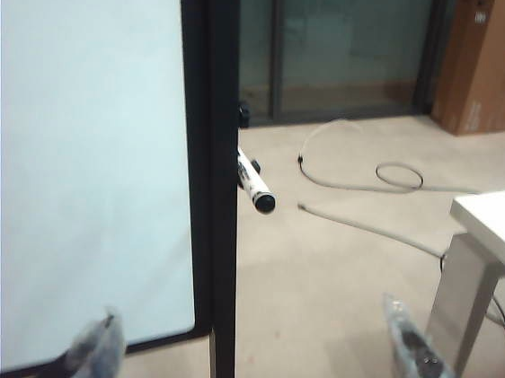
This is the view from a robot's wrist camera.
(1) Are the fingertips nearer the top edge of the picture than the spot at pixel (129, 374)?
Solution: Yes.
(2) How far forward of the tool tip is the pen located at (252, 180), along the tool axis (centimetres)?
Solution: 19.1 centimetres.
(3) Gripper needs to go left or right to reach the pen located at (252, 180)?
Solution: left
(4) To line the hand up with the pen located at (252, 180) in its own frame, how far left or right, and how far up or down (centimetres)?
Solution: Left: 2.6 centimetres / down: 9.1 centimetres.
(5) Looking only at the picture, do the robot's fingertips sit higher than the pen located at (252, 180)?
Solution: No.
